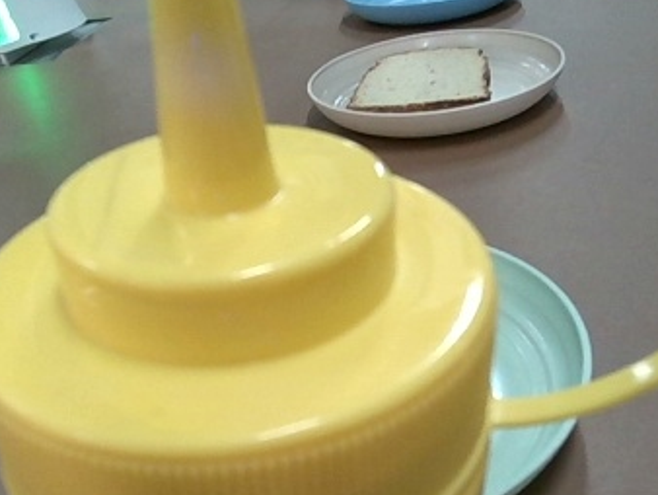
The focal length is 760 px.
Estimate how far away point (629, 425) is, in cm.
28.6
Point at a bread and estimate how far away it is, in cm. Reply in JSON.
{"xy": [423, 80], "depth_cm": 59.2}
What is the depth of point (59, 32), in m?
0.97
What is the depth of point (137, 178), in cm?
8.5
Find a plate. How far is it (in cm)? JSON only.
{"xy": [526, 61], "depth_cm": 60.4}
